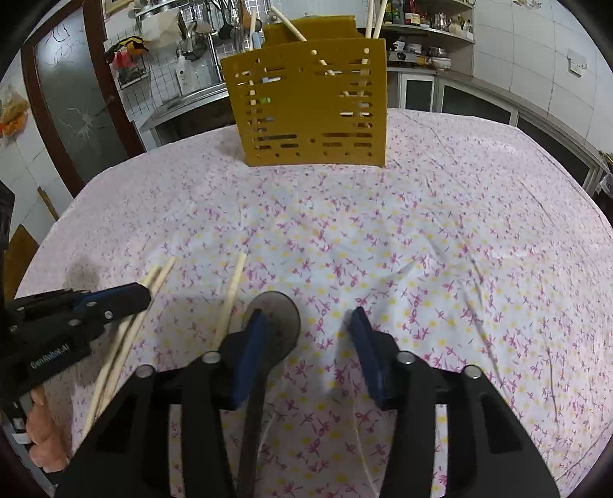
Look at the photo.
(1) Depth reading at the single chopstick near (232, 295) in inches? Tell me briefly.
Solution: Maybe 5.5 inches.
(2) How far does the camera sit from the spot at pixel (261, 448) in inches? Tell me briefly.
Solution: Looks like 3.2 inches.
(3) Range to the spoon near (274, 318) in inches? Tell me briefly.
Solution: 4.7 inches, roughly.
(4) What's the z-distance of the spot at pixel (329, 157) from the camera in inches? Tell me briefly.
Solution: 8.8 inches.
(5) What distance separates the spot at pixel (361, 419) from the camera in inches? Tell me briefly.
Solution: That's 3.4 inches.
